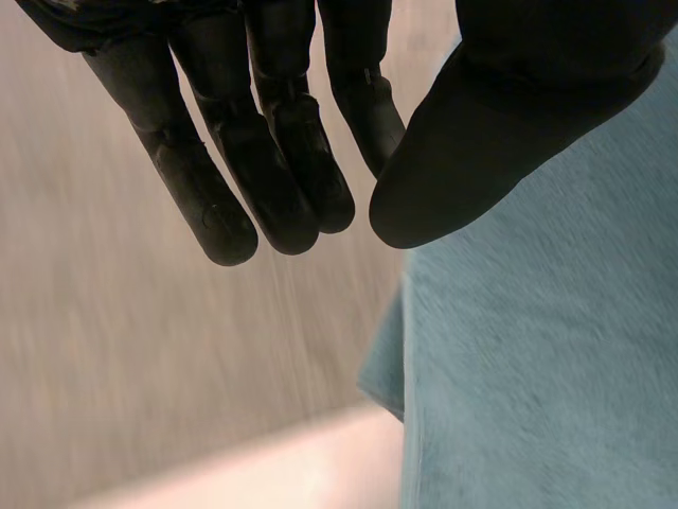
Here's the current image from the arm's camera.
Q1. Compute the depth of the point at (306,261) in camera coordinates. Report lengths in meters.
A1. 0.610 m.

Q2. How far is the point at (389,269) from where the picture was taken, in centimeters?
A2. 65.8 cm.

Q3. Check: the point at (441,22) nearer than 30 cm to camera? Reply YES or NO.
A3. NO.

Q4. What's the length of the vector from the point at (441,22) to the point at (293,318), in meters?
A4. 0.551 m.

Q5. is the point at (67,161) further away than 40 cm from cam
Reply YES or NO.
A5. YES.

